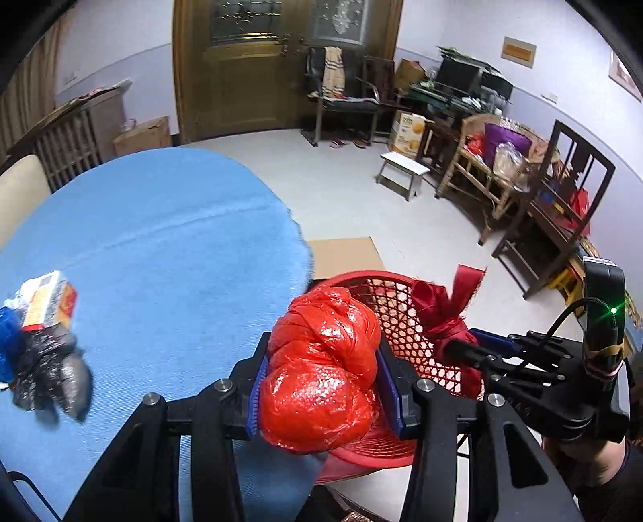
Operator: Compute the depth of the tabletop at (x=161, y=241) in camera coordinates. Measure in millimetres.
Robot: 253
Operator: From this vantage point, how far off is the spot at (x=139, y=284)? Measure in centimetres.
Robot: 21.1
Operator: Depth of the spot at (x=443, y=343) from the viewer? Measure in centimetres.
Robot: 20.2
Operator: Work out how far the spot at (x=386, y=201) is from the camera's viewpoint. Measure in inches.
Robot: 56.6
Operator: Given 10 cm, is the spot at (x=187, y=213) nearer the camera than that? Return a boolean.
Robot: False
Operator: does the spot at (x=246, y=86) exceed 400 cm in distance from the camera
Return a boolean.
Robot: False
